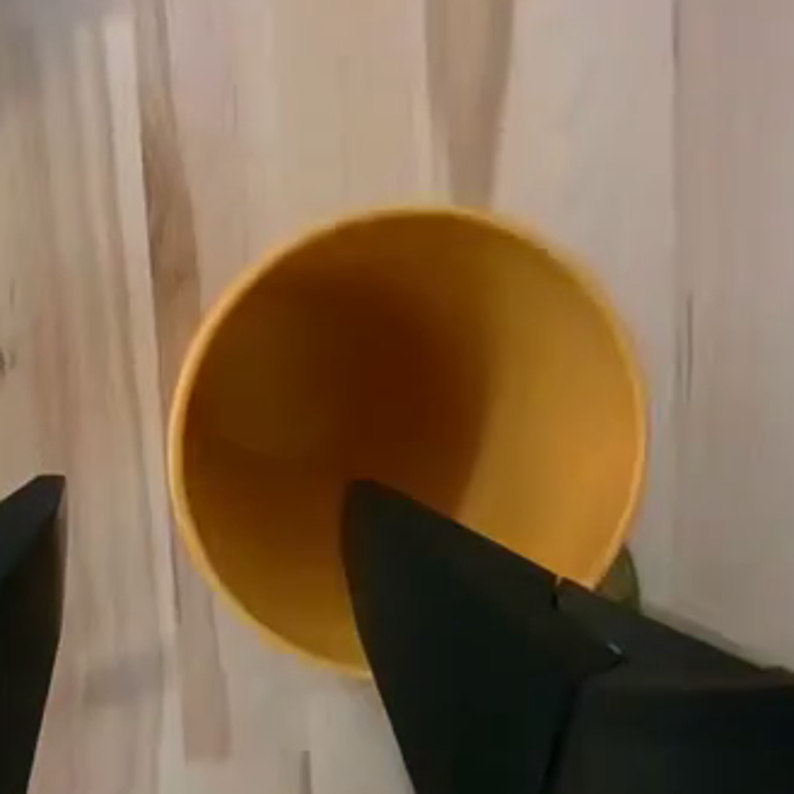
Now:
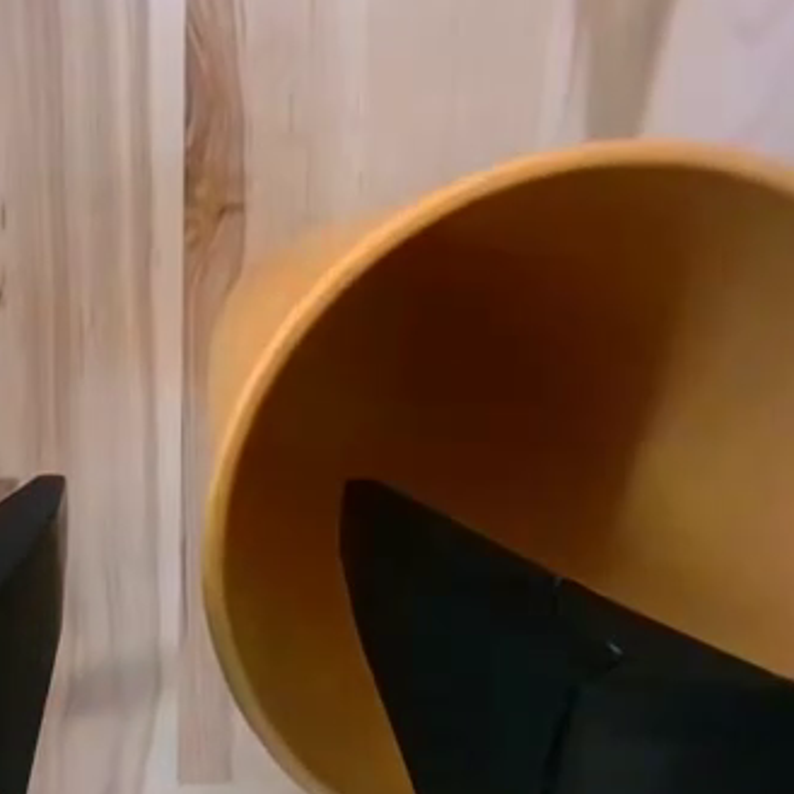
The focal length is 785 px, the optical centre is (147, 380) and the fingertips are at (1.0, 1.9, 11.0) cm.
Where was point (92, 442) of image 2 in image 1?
[94, 473]
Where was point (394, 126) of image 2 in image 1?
[305, 207]
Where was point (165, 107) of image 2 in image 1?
[130, 206]
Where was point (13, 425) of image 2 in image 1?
[28, 462]
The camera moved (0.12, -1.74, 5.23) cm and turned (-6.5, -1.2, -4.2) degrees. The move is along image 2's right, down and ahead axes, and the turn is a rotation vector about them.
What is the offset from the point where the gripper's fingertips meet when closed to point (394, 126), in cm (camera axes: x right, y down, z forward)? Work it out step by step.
Match in image 1: (305, 207)
Lens distortion: small
Without the rotation = (305, 207) rotated by (6.5, 1.2, 4.2) degrees = (344, 123)
Disparity in x = 344 - 394 = -50 px
Pixels from centre = 344 - 147 = 197 px
Depth = (focal length · move right - pixels from centre · move ahead) / disparity = (785 · 0.12 - 197 · 5.23) / (-50) = (94.2 - 1030.31) / (-50) = -936.11 / (-50) = 18.7 cm
Right of the camera = (x - centre x) · depth / focal length = (394 - 147) · 18.7 / 785 = 5.9 cm
Down from the camera = (y - centre y) · depth / focal length = (126 - 380) · 18.7 / 785 = -6.1 cm
From the fingertips = (right, down, depth) - fingertips = (5.9, -6.1, 18.7) - (1.0, 1.9, 11.0) = (4.9, -8.0, 7.7) cm
Between the fingers? no
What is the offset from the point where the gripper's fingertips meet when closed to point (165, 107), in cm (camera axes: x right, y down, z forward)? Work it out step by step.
Match in image 1: (130, 206)
Lens distortion: small
Without the rotation = (130, 206) rotated by (6.5, 1.2, 4.2) degrees = (163, 110)
Disparity in y = 110 - 107 = 3 px, too small to triangulate
Depth ≈ 19.0 cm
Right of the camera = (x - centre x) · depth / focal length = (165 - 147) · 19.0 / 785 = 0.4 cm
Down from the camera = (y - centre y) · depth / focal length = (107 - 380) · 19.0 / 785 = -6.6 cm
From the fingertips = (right, down, depth) - fingertips = (0.4, -6.6, 19.0) - (1.0, 1.9, 11.0) = (-0.6, -8.5, 8.0) cm
Between the fingers? no
